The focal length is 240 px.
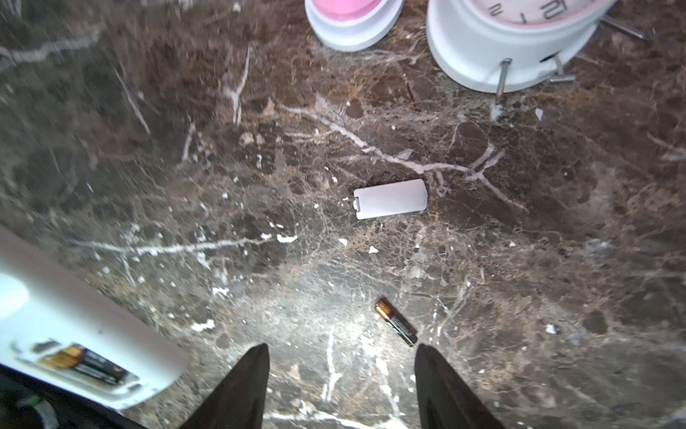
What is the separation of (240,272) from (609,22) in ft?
1.173

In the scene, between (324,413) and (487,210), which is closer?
(487,210)

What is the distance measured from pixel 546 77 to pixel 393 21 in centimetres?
12.3

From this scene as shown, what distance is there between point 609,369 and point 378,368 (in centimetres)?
17.4

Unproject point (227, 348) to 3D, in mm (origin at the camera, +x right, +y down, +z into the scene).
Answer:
(-120, 125, 257)

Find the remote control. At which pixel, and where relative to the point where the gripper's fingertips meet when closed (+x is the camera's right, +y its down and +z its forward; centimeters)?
[74, 316], offset (-12.8, -0.8, 2.2)

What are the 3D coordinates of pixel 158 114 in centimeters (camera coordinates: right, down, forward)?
(-20.1, -11.2, 26.6)

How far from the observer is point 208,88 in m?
0.250

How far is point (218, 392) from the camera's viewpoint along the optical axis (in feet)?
0.222

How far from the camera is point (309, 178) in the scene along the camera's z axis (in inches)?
9.02

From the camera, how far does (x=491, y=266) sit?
197mm

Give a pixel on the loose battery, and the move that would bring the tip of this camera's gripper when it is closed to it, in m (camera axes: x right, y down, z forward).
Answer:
(396, 321), offset (0.050, 0.030, 0.113)

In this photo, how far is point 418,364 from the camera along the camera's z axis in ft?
0.291

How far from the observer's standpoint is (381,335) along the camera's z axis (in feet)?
0.719

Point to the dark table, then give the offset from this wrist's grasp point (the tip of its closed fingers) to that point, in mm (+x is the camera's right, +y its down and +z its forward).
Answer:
(557,260), offset (169, -23, 92)

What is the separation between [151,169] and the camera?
0.890 ft

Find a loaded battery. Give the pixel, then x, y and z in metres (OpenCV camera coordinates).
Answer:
(83,362), at (-0.142, 0.072, 0.132)

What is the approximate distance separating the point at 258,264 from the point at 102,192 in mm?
221

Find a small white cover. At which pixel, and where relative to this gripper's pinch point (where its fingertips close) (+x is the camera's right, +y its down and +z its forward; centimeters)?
(391, 199), offset (4.5, -6.9, 11.2)

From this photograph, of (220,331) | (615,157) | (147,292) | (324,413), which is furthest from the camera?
(147,292)

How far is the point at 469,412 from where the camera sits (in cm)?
6.1

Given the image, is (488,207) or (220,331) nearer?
(488,207)
